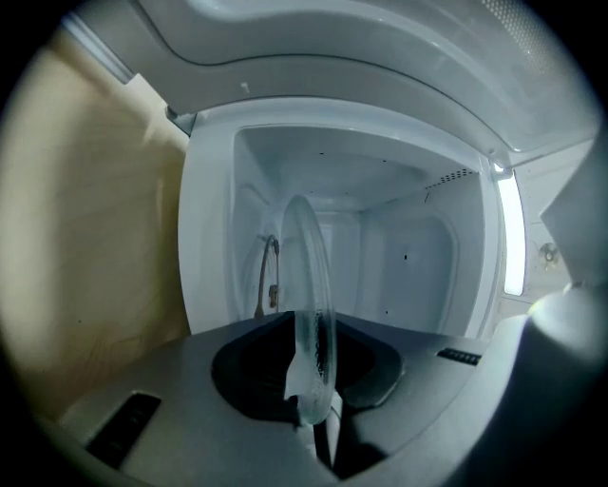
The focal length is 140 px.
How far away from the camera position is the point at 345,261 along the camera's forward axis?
0.345 metres

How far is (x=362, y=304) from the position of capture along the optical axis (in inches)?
12.97

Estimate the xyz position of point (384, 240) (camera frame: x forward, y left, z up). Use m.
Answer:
(0.267, -0.160, 0.006)

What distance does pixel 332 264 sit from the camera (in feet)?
1.138

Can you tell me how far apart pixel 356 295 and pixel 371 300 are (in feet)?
0.177

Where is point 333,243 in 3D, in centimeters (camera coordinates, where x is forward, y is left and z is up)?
(34.3, -7.2, -0.2)

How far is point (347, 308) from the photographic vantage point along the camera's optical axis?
1.150 feet

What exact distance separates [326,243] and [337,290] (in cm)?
12.3

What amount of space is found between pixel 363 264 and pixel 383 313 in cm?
12.1

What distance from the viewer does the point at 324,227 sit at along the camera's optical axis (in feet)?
1.116

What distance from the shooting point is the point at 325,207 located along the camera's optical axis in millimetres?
295

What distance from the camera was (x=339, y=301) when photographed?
350mm

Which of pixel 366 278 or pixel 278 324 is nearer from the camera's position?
pixel 278 324

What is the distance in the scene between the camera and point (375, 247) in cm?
29.4

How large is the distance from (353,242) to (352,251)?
2.4cm

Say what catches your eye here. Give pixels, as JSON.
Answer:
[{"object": "clear glass turntable plate", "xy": [307, 303]}, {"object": "wooden panel", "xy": [86, 266]}]
